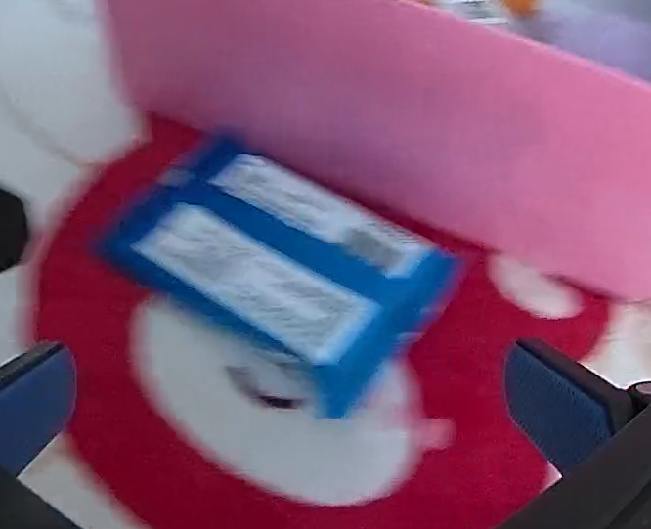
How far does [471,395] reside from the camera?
0.253 m

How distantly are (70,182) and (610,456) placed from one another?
10.56 inches

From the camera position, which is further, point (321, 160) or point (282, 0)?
point (321, 160)

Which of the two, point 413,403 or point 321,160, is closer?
point 413,403

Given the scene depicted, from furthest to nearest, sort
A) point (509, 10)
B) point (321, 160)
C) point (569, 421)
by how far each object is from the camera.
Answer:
1. point (509, 10)
2. point (321, 160)
3. point (569, 421)

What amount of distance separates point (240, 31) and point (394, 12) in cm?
6.5

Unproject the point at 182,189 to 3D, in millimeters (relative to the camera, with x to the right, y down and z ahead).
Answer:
(-57, -29, 283)

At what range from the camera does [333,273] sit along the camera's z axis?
0.253 m

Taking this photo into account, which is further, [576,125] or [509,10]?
[509,10]

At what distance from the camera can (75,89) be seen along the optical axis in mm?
331

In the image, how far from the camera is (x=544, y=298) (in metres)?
0.282

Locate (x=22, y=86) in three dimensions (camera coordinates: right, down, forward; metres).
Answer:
(-0.150, -0.086, 0.330)

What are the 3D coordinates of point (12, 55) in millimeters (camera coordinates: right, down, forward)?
(-164, -107, 343)

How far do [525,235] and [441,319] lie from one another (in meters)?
0.047

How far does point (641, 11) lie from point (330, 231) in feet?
0.793

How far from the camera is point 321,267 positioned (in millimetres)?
255

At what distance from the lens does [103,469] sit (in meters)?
0.224

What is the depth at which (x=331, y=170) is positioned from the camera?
29.6 cm

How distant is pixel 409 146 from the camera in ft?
0.876

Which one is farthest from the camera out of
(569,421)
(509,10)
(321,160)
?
(509,10)

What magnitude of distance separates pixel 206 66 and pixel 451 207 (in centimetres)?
11.3

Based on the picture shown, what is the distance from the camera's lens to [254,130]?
300mm

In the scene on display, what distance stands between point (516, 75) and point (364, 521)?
0.149 metres
